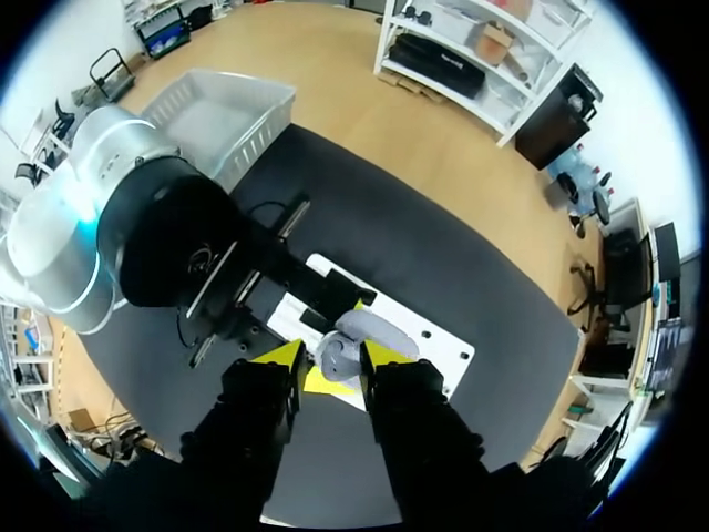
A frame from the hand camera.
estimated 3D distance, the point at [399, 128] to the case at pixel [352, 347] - 155.2 centimetres
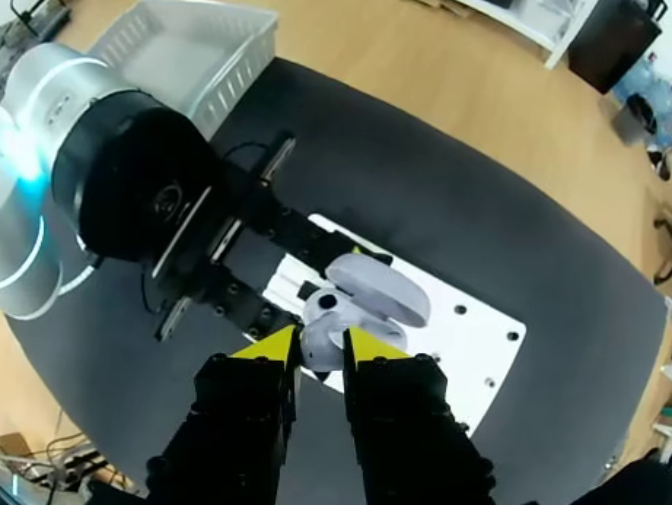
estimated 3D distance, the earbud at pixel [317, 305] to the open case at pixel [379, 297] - 2.9 centimetres
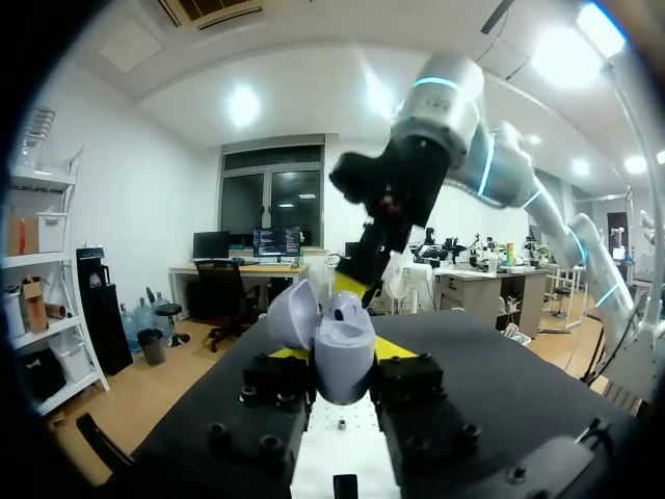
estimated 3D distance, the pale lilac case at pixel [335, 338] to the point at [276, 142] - 331.9 centimetres
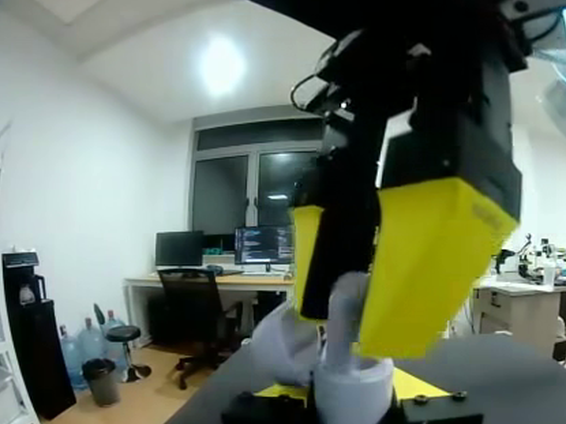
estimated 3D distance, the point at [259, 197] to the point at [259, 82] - 123.7 centimetres
